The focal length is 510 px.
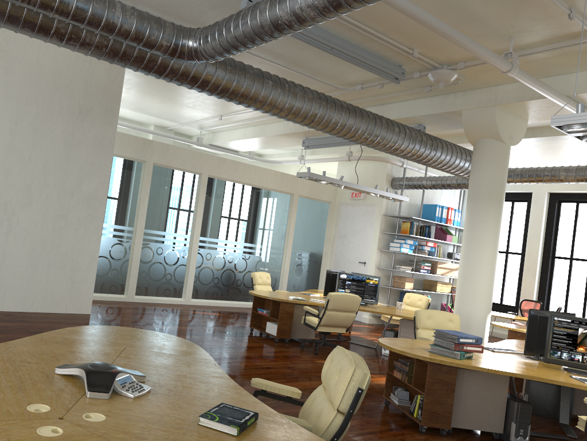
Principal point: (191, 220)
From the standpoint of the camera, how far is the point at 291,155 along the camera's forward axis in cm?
1510

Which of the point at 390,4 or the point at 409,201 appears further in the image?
the point at 409,201

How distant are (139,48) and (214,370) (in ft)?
11.9

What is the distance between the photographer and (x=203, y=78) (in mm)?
5979

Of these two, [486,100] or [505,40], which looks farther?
[486,100]

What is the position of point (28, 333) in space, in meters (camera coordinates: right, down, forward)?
(-2.15, 1.50, 6.72)

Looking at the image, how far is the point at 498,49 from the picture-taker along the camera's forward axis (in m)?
6.43

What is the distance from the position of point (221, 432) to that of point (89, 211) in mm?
6796

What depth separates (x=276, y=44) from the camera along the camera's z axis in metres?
7.25

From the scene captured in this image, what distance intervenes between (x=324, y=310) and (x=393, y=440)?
11.1 feet

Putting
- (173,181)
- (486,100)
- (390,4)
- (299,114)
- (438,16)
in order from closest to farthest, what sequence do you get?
(390,4) → (438,16) → (299,114) → (486,100) → (173,181)

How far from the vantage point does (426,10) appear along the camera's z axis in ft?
18.7

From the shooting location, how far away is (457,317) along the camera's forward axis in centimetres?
698

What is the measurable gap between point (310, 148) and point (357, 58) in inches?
183

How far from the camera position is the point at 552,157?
37.5ft

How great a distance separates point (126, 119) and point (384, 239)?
24.4 feet

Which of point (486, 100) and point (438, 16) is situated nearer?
point (438, 16)

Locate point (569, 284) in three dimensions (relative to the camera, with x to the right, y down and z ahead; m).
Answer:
(9.44, 1.60, 12.71)

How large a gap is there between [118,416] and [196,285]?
9656mm

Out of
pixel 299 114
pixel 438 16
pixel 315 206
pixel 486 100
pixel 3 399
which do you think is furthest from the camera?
pixel 315 206

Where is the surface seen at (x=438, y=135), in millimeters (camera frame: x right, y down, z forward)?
(5308, -1830, 10931)

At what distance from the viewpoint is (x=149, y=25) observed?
16.3 ft

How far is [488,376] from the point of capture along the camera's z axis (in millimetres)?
4998
